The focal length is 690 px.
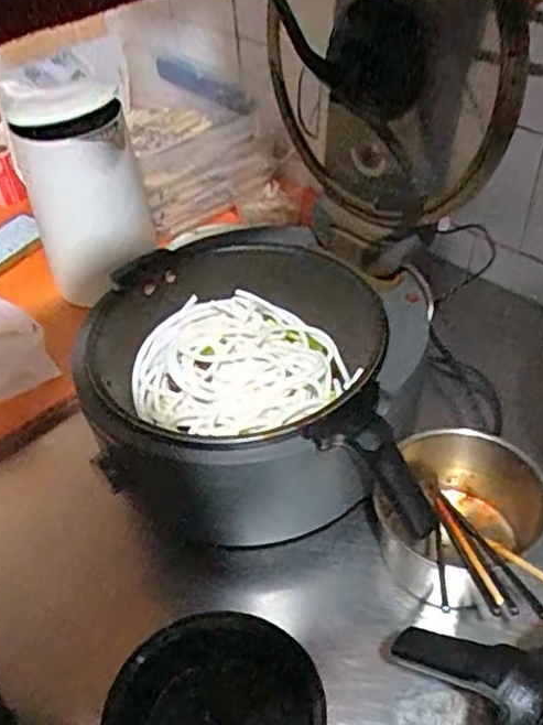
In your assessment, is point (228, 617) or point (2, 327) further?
point (2, 327)

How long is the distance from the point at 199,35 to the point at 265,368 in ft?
2.30

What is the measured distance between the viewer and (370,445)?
0.55m

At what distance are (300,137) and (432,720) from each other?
55.7 cm

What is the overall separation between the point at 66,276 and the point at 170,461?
45.1cm

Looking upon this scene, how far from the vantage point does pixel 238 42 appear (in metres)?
1.09

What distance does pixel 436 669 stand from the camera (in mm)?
441

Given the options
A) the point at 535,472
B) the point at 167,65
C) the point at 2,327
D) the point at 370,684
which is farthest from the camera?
the point at 167,65

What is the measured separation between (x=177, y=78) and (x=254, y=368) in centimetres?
72.0

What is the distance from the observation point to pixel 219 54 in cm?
112.7

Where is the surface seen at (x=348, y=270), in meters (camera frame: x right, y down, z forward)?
(0.078, -0.091, 0.708)

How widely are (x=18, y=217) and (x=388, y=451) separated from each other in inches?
32.28

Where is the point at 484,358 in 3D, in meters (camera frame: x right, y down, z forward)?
(0.284, -0.004, 0.923)

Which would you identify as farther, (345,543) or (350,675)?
(345,543)

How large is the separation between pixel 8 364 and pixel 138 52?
0.68m

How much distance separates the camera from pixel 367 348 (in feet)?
2.32

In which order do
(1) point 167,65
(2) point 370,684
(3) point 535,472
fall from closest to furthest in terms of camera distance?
(2) point 370,684, (3) point 535,472, (1) point 167,65

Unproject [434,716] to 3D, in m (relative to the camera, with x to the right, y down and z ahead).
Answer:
(0.131, 0.285, 0.526)

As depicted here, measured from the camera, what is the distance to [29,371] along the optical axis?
32.79 inches

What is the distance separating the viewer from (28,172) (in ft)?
2.92

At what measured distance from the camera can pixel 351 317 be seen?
71.2cm

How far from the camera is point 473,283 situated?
37.31 inches

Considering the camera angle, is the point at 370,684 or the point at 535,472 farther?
the point at 535,472
